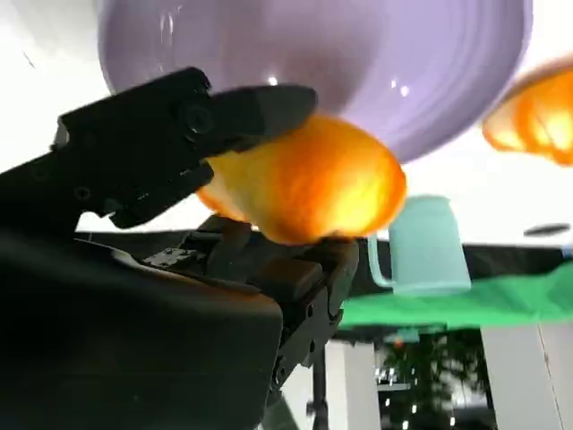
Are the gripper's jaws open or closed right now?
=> They are partly open, closed around the object held between them.
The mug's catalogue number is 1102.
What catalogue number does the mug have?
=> The mug's catalogue number is 1102.
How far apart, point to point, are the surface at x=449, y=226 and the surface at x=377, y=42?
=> 250 millimeters
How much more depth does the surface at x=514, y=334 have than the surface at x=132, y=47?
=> 2013 millimeters
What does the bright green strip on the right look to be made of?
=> Fabric, by the look of it
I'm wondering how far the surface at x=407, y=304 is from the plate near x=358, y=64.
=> 692 millimeters
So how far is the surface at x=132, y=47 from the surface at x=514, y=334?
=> 2628 millimeters
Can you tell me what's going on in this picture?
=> A black robotic gripper is holding a glossy orange-and-cream object that looks like a bread roll, in front of a purple dish on a white surface. A similar object sits at the right edge, and a pale blue-green mug and a strip of green material are nearby. A window with greenery outside shows near the bottom.
